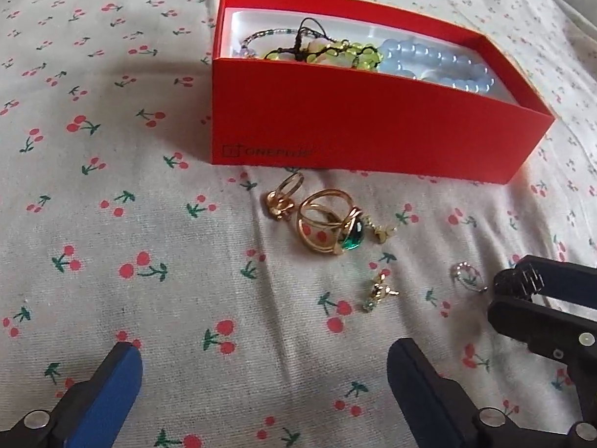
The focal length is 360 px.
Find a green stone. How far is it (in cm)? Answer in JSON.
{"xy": [354, 237], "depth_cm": 14.9}
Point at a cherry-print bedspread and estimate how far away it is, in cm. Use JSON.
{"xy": [55, 215], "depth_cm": 13.8}
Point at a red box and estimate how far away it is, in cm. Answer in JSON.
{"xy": [275, 113], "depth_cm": 14.4}
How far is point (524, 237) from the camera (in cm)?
16.7
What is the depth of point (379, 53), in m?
0.16
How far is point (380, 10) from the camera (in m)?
0.18
